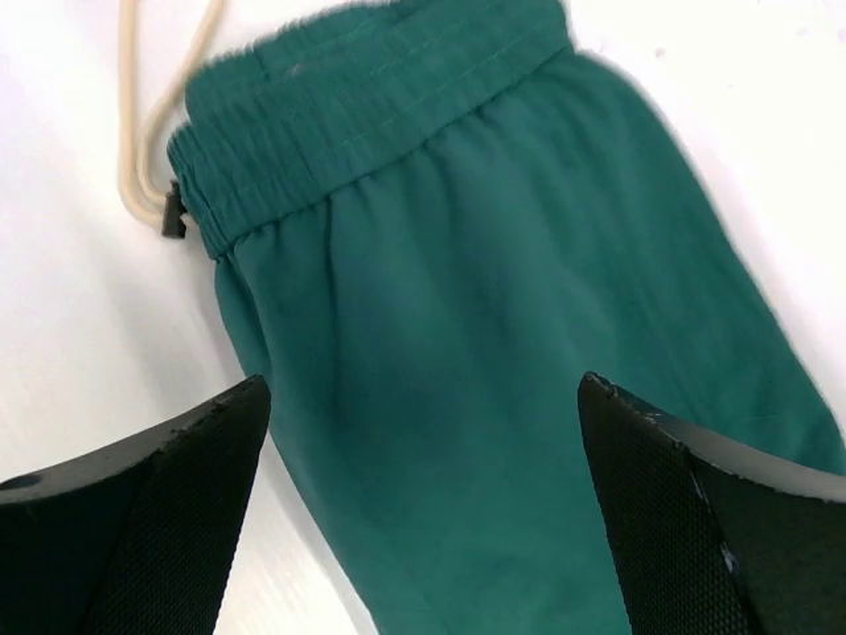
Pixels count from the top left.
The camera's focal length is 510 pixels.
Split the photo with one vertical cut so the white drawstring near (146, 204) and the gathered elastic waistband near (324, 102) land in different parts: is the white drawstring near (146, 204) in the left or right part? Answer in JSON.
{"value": "left"}
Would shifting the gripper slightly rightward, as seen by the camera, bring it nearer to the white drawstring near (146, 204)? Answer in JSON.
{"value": "no"}
